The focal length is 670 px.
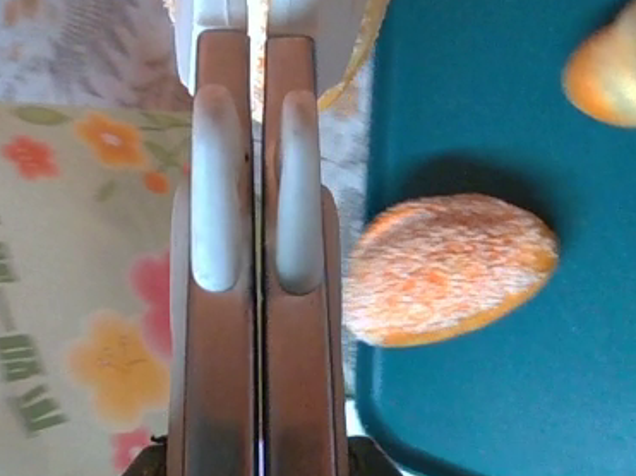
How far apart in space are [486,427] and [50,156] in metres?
0.26

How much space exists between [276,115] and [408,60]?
0.27m

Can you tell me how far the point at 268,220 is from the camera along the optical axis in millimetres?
87

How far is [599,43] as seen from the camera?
0.27m

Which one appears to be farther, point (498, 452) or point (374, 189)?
point (374, 189)

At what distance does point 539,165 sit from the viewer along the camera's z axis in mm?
312

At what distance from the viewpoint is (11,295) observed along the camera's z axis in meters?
0.28

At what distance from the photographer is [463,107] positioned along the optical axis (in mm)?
332

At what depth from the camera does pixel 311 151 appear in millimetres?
88

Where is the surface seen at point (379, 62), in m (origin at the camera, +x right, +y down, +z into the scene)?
(0.032, -0.092, 0.358)

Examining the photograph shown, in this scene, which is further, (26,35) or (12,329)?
(26,35)

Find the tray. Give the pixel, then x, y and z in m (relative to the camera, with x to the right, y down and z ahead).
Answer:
[582,401], at (0.117, 0.073, 0.310)

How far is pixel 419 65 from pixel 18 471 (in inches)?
10.35

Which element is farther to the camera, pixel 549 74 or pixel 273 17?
pixel 549 74

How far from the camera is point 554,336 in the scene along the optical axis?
0.32 meters

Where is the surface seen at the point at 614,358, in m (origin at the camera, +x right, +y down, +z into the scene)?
(0.126, 0.052, 0.299)

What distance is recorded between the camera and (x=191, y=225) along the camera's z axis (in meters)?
0.09

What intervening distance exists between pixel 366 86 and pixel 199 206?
0.30 meters
